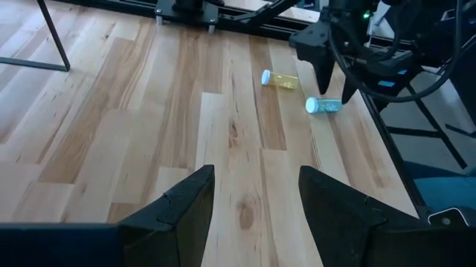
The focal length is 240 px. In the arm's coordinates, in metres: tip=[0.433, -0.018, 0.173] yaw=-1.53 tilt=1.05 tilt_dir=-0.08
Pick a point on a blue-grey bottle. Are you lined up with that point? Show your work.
Blue-grey bottle: pixel (325, 105)
Going straight down, the gripper lands at: (216, 264)
Error right in the image ~ 0.168 m
Error up in the image ~ 0.244 m
Image right, in the arm's axes = (cos(yaw), sin(yaw)) = (cos(-1.53), sin(-1.53)) = (0.041, -0.999)
Image up, in the arm's axes = (-sin(yaw), cos(yaw)) = (0.999, 0.041)
Move = error right * image right + error up * image up = 0.168 * (0.041, -0.999) + 0.244 * (0.999, 0.041) = (0.251, -0.158) m
Target = tip + move = (0.433, -0.018) + (0.251, -0.158) = (0.684, -0.176) m
Length of the move = sqrt(0.251**2 + (-0.158)**2) = 0.297 m
Lined up (within 0.02 m)? 0.297 >= 0.02, so no
